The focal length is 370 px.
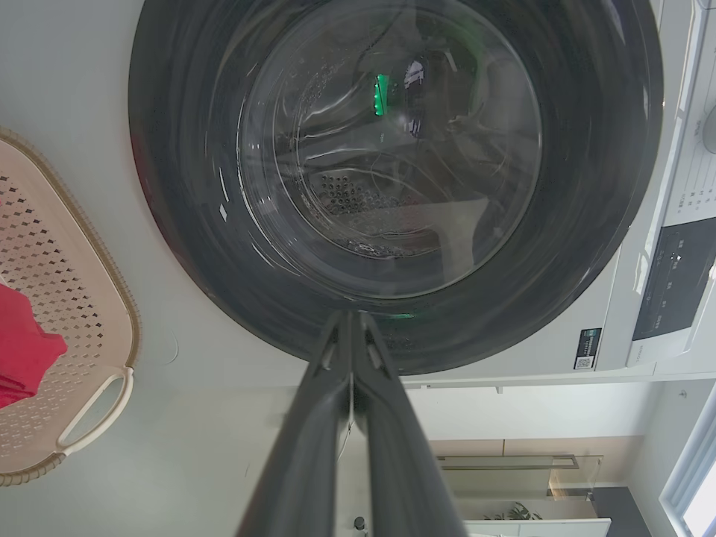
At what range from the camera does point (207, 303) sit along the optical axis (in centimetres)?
45.2

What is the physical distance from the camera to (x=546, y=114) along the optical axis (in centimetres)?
30.9

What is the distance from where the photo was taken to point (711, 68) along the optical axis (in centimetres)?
26.3

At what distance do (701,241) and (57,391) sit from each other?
0.634m

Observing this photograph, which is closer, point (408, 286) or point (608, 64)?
point (608, 64)

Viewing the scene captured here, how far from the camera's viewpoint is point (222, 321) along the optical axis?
1.528 ft

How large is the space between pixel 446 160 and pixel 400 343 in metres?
0.197

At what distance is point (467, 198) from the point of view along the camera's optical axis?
0.375m

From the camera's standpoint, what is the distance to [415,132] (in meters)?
0.364

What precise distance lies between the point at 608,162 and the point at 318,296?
300mm

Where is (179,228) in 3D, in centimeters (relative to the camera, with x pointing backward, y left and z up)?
(-36.1, 17.8, 3.9)

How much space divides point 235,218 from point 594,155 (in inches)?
13.09

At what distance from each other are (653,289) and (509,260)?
0.481ft

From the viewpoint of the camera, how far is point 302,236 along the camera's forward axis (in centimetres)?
41.5

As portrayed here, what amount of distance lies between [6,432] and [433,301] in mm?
415

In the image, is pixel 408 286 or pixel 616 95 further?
pixel 408 286

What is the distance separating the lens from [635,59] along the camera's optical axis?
249 millimetres

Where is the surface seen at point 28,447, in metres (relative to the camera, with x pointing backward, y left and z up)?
(-0.297, 0.278, -0.151)

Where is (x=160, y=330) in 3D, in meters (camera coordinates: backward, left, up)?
(-0.486, 0.264, -0.084)

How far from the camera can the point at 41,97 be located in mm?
334
